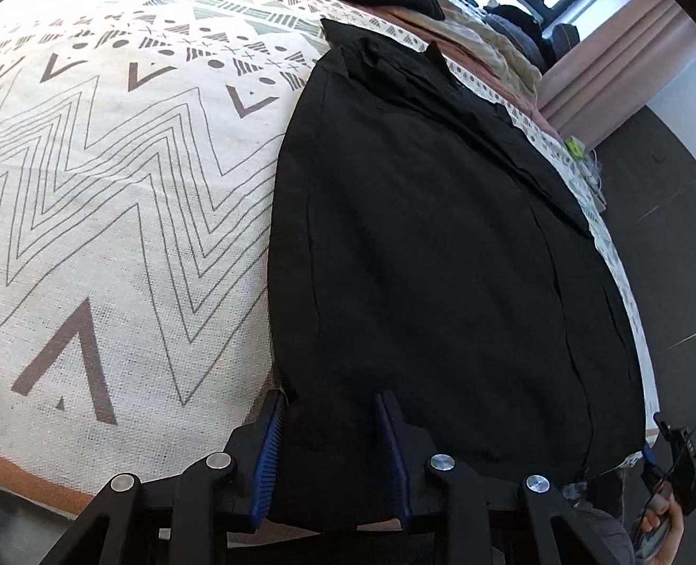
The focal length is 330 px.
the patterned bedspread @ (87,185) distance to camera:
110 mm.
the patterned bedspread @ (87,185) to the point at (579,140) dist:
2087 mm.
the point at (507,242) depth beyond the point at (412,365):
111 mm.
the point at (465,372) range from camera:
158 mm.
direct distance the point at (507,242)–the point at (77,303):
290 mm.
